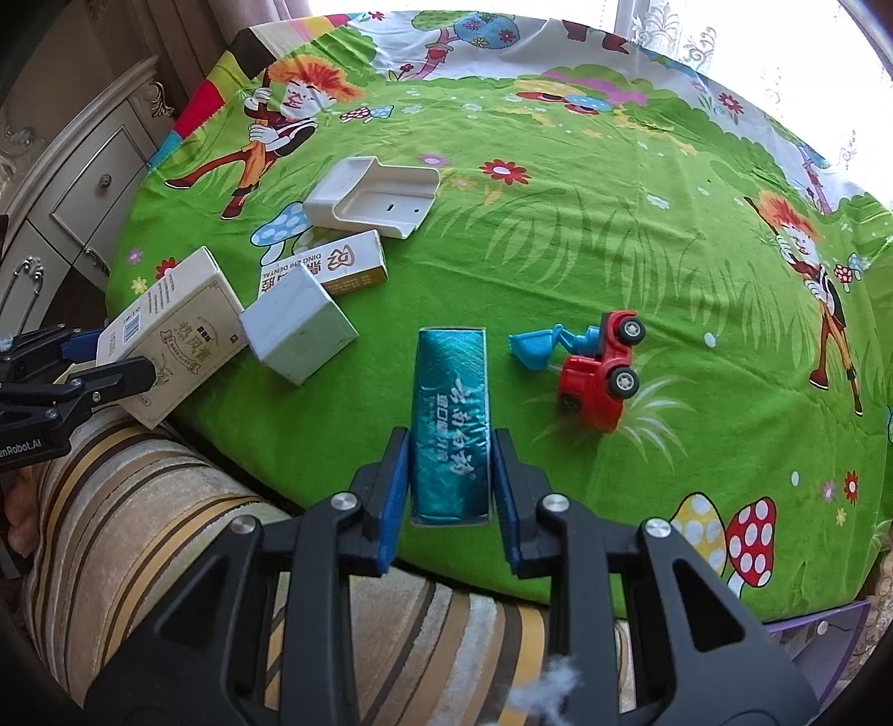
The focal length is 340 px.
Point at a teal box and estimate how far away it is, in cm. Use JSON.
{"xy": [451, 416], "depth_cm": 10.8}
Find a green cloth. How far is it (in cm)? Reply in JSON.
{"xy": [614, 252], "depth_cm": 20.1}
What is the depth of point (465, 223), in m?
0.217
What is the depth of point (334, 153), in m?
0.270
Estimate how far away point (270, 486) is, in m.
0.157
